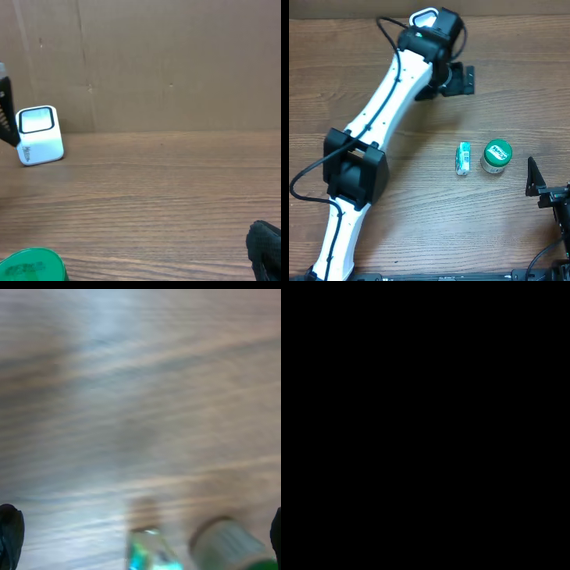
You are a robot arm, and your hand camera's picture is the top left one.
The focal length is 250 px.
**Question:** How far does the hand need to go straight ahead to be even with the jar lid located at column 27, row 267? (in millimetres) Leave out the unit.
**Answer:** 71

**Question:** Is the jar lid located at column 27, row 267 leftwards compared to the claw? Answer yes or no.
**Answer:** Yes

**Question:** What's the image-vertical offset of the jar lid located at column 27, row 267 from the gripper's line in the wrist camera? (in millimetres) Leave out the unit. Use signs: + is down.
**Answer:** 109

